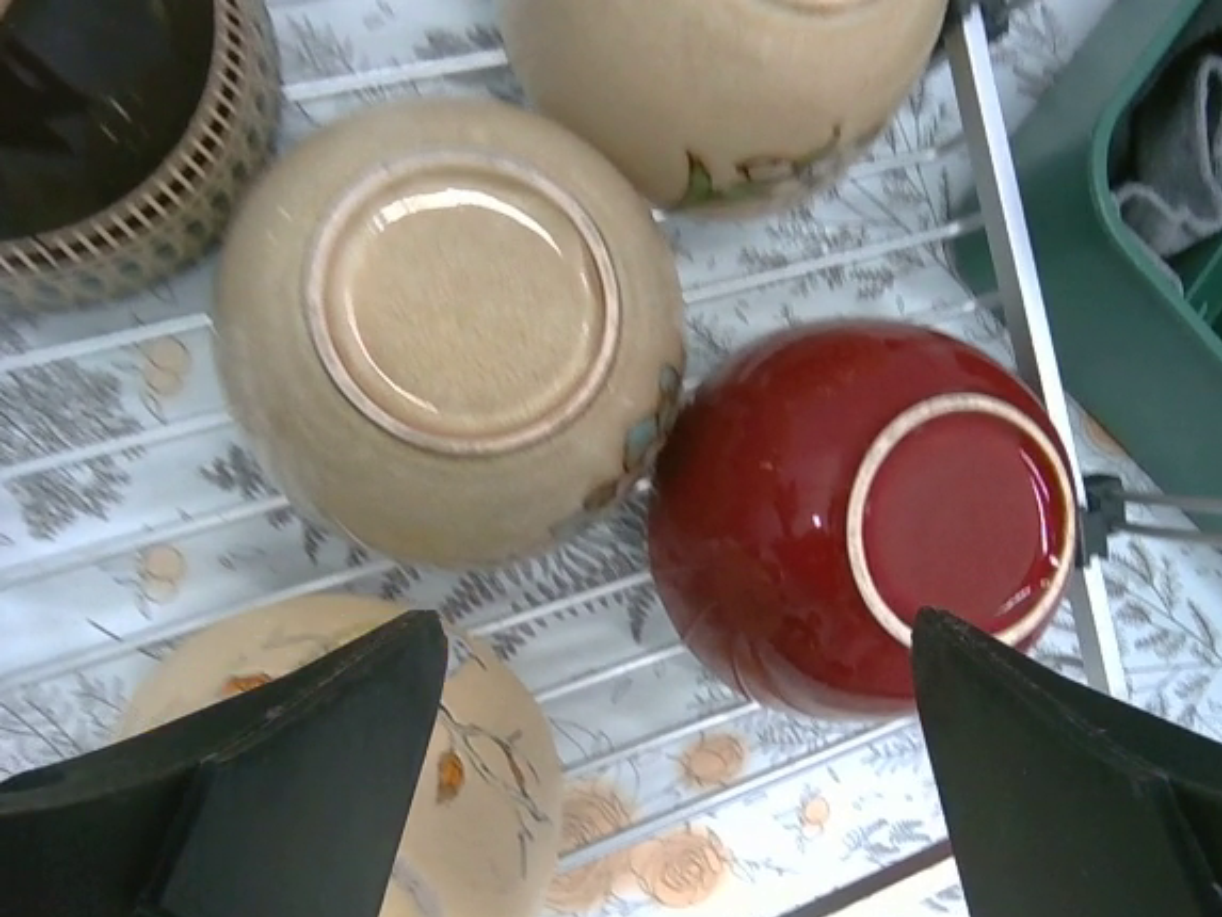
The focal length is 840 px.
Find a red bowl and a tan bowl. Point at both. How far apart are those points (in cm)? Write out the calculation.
Red bowl: at (864, 474), depth ≈ 18.0 cm
Tan bowl: at (453, 297), depth ≈ 15.9 cm
Offset in the image plane ≈ 8.9 cm
Depth offset = 18.0 − 15.9 = 2.1 cm
Straight-line distance = √(offset in the image plane² + depth offset²) = √(8.9² + 2.1²) = 9.1 cm
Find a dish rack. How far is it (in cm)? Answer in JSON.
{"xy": [69, 670], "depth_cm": 23.5}
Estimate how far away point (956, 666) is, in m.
0.12
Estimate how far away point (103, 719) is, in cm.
23.8
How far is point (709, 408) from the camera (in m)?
0.21
